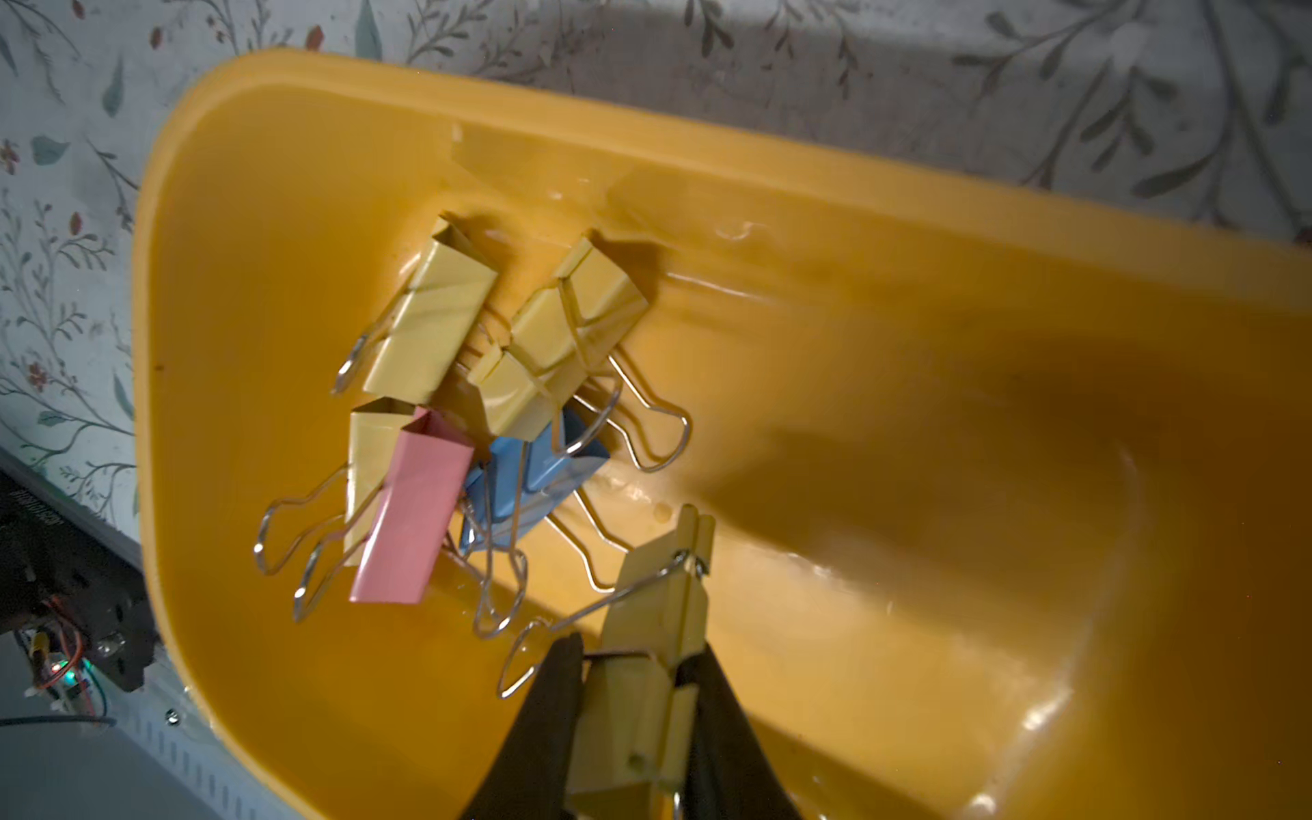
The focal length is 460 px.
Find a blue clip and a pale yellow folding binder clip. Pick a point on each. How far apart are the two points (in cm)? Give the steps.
Blue clip: pixel (553, 476), depth ≈ 13.2 cm
Pale yellow folding binder clip: pixel (417, 334), depth ≈ 13.7 cm
Offset in the image plane ≈ 5.7 cm
Depth offset = 13.7 - 13.2 = 0.5 cm
Total distance = √(offset in the image plane² + depth offset²) = √(5.7² + 0.5²) = 5.7 cm
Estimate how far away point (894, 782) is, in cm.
13.2
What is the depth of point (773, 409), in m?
0.125
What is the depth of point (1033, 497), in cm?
10.9
